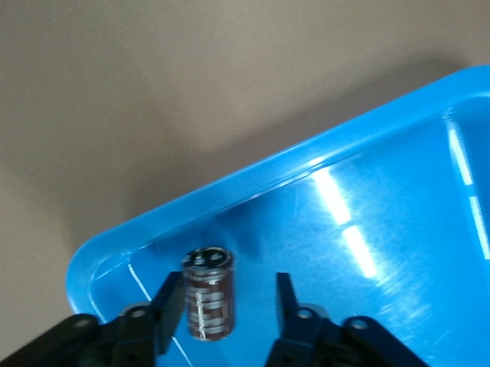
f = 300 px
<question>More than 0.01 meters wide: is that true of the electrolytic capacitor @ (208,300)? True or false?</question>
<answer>True</answer>
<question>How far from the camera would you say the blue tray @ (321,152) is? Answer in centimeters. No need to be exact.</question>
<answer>14 centimeters</answer>
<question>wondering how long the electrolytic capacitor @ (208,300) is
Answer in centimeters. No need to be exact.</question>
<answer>5 centimeters</answer>
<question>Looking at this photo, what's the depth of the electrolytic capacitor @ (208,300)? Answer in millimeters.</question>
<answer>146 millimeters</answer>
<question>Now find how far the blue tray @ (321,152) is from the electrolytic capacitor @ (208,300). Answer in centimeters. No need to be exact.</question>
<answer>9 centimeters</answer>
